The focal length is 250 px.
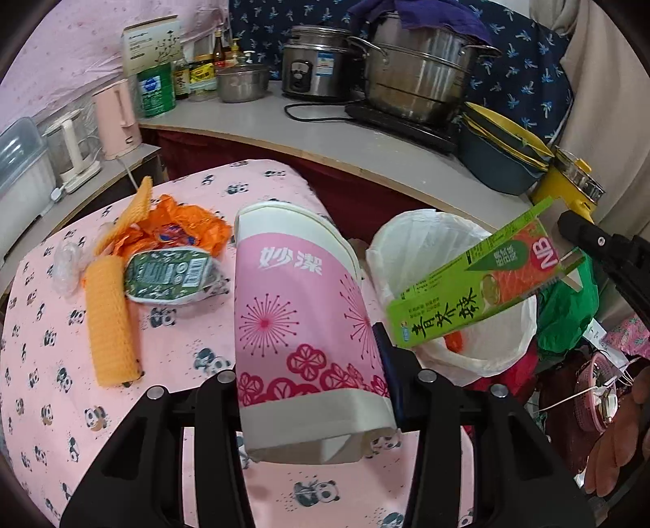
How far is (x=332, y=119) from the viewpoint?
1.757 ft

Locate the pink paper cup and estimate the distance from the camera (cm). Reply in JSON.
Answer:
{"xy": [303, 325], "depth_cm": 8.0}

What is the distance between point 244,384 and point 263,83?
850mm

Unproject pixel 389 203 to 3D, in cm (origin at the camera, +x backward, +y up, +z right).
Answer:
(-46.5, 11.7, 12.3)

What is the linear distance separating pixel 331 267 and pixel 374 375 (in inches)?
1.85

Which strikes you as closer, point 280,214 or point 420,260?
point 280,214

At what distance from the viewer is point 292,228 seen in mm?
109

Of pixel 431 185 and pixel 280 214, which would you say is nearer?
pixel 280 214

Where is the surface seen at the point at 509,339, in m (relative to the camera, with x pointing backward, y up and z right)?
(-0.257, -0.101, 0.244)

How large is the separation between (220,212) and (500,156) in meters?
0.51

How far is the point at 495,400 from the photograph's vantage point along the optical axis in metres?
0.06

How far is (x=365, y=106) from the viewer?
0.53 metres

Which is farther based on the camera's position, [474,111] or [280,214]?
[474,111]

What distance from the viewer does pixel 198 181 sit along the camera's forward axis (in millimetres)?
383

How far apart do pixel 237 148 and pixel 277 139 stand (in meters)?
0.12

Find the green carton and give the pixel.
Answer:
(484,284)

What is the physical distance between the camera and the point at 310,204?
353mm

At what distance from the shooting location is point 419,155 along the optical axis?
46.9 cm

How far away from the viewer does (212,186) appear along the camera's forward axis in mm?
374
